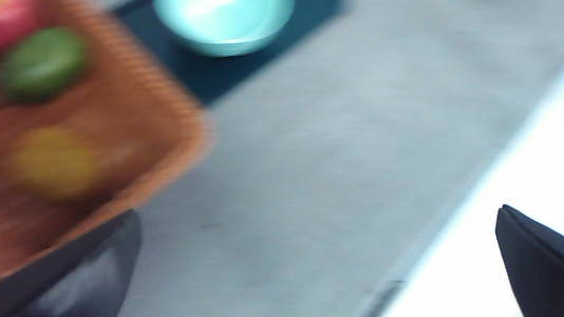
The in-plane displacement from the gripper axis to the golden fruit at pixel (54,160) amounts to 214 millimetres left and 105 millimetres down.
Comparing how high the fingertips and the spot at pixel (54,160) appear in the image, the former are lower.
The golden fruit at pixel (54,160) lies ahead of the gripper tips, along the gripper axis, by 240 millimetres.
